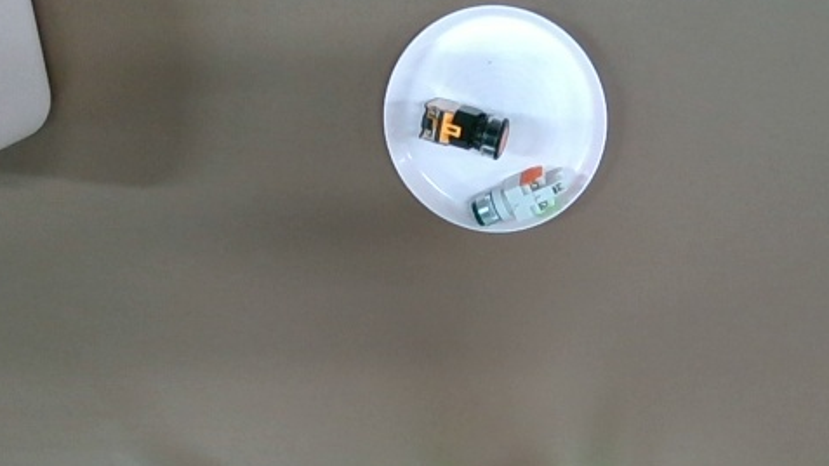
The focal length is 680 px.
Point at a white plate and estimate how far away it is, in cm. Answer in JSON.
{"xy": [496, 59], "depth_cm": 53.7}
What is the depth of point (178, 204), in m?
0.617
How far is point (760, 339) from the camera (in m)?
0.652
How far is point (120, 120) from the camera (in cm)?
58.2
